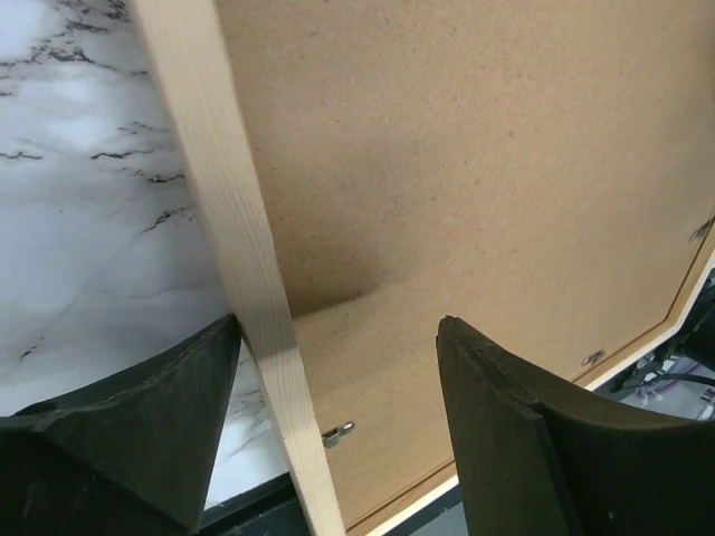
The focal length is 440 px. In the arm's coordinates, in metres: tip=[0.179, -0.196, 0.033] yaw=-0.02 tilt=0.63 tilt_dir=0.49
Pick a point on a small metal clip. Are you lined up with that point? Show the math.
Small metal clip: pixel (331, 438)
Going straight down, the gripper lands at: (317, 301)
Error right in the image: about 0.003 m
Error up in the image: about -0.083 m
Image right, in the arm's axes = (cos(yaw), sin(yaw)) = (cos(-0.02), sin(-0.02)) = (1.000, -0.020)
Image up, in the arm's axes = (-sin(yaw), cos(yaw)) = (0.020, 1.000)
Move = error right * image right + error up * image up = 0.003 * (1.000, -0.020) + (-0.083) * (0.020, 1.000) = (0.001, -0.083) m
New position = tip + move = (0.179, -0.196) + (0.001, -0.083) = (0.180, -0.279) m
Length of the move = sqrt(0.001^2 + (-0.083)^2) = 0.083 m
Lined up (within 0.02 m)? 0.083 >= 0.02, so no
